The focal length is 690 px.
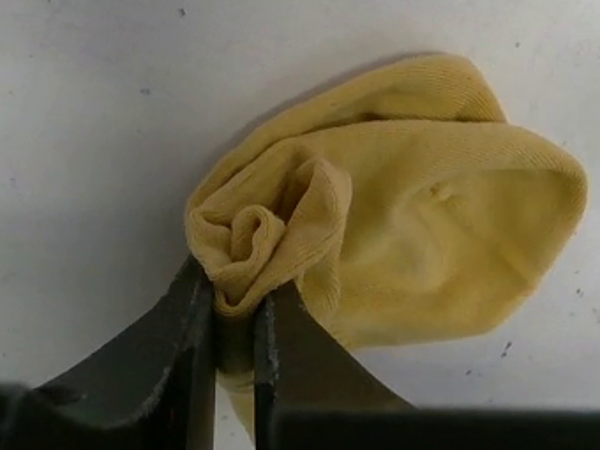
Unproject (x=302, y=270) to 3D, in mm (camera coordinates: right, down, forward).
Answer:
(0, 9, 138)

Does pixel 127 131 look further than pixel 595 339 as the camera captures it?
No

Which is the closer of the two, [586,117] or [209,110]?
[209,110]

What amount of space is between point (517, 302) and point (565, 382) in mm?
99

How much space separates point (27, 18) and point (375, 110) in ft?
0.26

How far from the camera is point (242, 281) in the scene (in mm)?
127

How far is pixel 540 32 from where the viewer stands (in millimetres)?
181

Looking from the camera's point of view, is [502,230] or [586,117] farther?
[586,117]

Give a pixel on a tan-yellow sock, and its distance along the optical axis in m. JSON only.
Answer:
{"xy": [450, 210], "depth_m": 0.179}

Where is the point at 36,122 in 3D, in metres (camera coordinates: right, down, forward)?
(-0.051, -0.020, 0.130)

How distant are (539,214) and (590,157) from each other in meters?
0.05

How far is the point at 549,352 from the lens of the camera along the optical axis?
255 millimetres

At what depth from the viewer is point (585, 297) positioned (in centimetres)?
25.0

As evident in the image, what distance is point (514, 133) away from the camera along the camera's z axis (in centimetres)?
16.7

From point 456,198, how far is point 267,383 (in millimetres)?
110

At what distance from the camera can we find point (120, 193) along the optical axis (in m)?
0.15

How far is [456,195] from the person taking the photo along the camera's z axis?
178 millimetres

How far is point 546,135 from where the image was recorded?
200 mm
